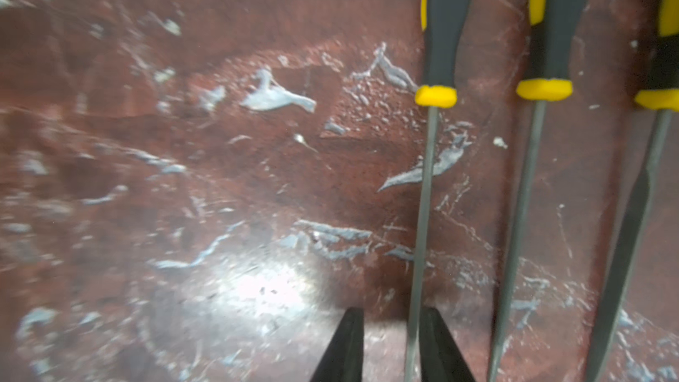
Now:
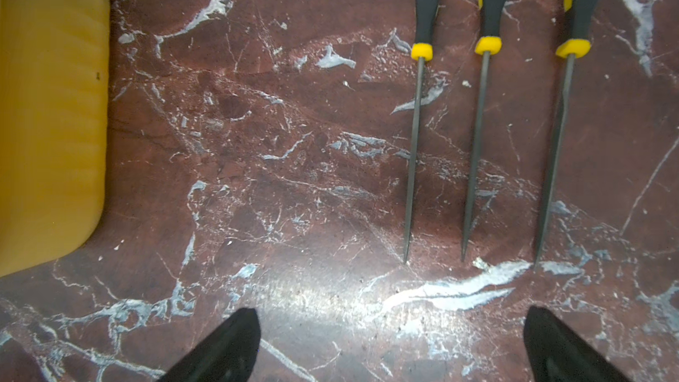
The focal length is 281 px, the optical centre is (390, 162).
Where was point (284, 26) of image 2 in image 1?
[172, 27]
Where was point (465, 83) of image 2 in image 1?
[498, 142]
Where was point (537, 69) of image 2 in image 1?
[605, 121]
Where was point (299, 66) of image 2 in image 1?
[209, 105]
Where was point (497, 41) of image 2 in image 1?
[567, 85]
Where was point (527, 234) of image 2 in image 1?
[575, 356]
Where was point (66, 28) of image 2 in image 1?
out of view
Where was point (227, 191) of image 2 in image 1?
[96, 323]
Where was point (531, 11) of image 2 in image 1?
[603, 26]
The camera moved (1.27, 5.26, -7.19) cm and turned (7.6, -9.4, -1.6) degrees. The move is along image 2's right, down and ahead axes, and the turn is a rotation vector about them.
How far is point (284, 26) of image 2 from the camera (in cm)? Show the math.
Match in image 1: (172, 27)
Lens distortion: small, but non-square pixels can throw off triangulation
Estimated depth ≈ 18.7 cm
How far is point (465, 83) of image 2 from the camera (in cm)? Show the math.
Match in image 1: (498, 142)
Lens distortion: small
Corrected for the turn = (498, 142) rotated by (-7.6, 9.4, 1.6) degrees = (555, 183)
Disparity in y = 183 − 83 = 100 px
Pixels from centre = 183 − 162 = 21 px
Depth = (focal length × move down − pixels from centre × move ahead) / disparity = (281 × 5.26 − 21 × (-7.19)) / 100 = (1478.06 − (-150.99)) / 100 = 1629.05 / 100 = 16.3 cm
